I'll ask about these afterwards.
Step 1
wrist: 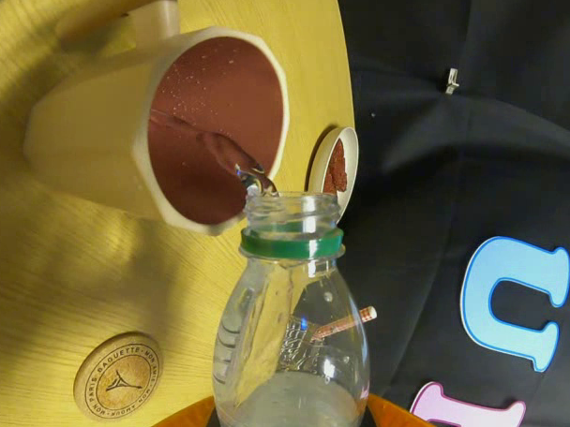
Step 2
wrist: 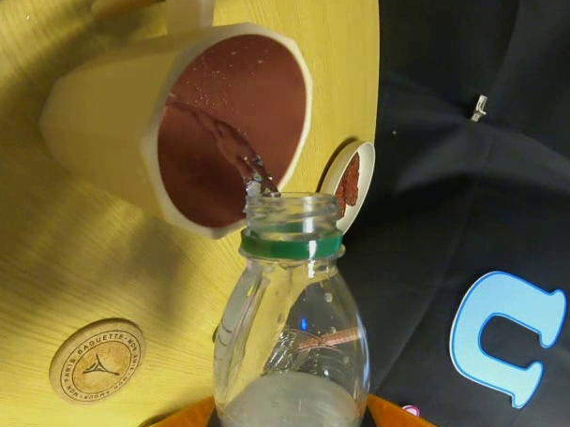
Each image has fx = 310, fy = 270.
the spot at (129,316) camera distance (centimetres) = 20.3
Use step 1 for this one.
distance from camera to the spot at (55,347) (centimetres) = 12.7
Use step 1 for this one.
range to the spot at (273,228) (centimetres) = 9.1
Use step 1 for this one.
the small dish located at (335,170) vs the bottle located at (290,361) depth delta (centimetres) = 48.0
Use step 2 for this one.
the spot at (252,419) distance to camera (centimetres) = 7.8
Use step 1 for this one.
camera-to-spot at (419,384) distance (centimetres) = 47.2
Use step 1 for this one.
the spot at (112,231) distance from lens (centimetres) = 17.0
